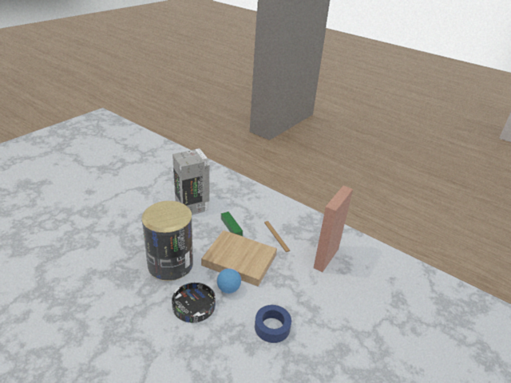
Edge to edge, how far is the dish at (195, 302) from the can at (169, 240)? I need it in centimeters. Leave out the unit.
2.3
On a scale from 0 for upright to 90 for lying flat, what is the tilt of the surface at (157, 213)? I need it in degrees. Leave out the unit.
90
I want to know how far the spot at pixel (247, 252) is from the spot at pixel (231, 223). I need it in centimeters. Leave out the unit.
8.4
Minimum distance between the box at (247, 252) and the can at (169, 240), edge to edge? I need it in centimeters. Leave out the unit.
1.3
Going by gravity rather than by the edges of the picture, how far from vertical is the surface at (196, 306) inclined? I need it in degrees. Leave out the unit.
90
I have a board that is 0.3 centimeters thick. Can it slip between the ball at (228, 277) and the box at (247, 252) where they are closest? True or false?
true
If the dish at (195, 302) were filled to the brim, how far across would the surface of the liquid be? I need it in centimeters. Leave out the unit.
6.2
